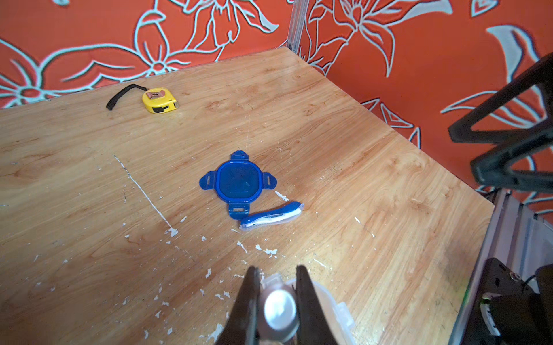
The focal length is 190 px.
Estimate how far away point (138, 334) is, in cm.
21.5
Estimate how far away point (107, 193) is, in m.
0.295
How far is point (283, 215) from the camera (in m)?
0.311
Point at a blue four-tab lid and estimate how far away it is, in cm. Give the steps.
Pixel: (239, 181)
Opposite edges: (220, 165), (255, 199)
Size in the image = sqrt((255 - 220)^2 + (199 - 165)^2) = 49 px
True size: about 8.7 cm
Distance = focal length * true size / size in the image = 190 * 8.7 / 49 = 33.7 cm
